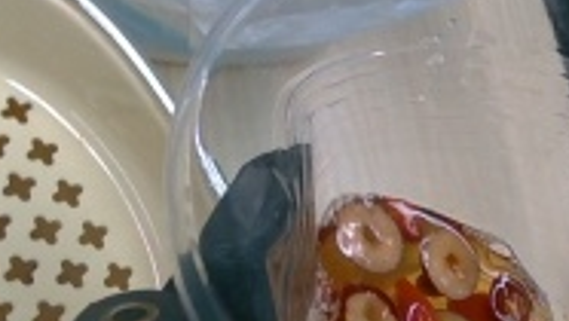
1. How far does the spot at pixel (53, 102) lie from the point of view of this shot? Use cm. Leave out the unit.
18.8
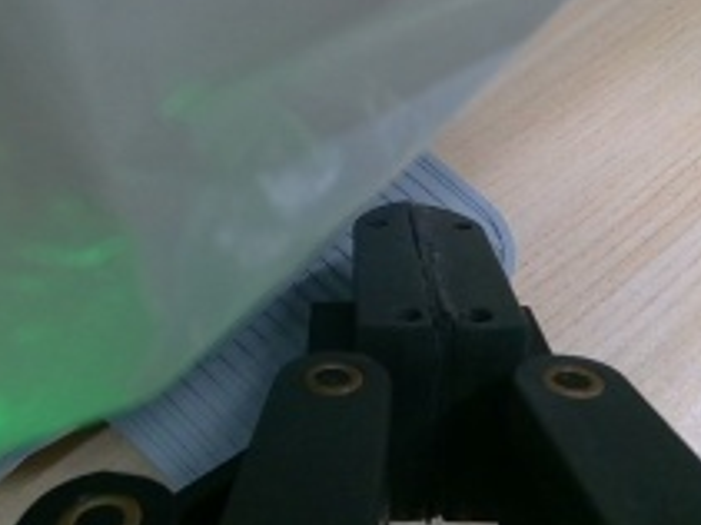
2. How far does the spot at pixel (639, 174) lie from the point of view of this shot? Use cm. Leave out the unit.
15.0
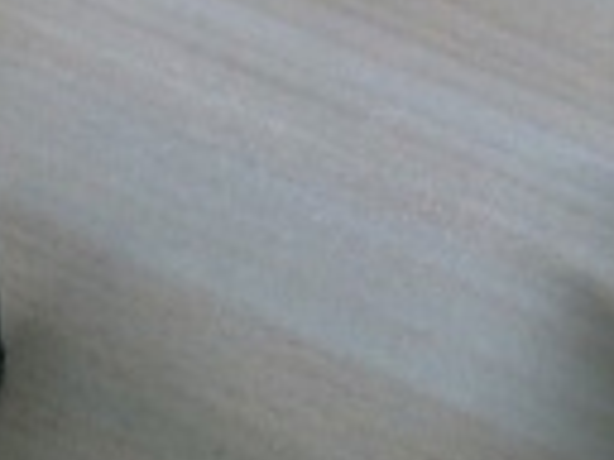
3. How far does the spot at pixel (7, 174) lie from the point of view of this shot? Use cm. Leave out the unit.
11.6
